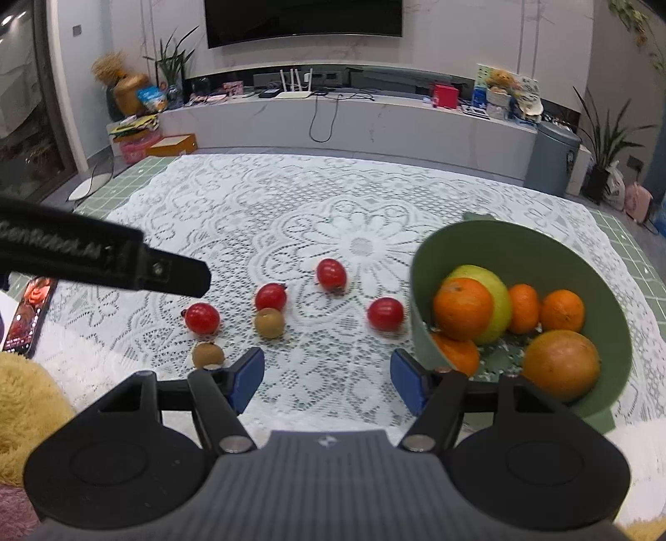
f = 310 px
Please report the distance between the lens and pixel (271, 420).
215 mm
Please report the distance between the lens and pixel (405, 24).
1269 mm
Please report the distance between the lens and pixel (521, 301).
241 mm
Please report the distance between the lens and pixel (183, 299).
307 mm
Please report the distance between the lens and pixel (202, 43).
1539 mm
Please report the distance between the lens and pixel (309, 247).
364 mm
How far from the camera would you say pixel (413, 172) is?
526 mm
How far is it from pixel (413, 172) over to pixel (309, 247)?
286 mm
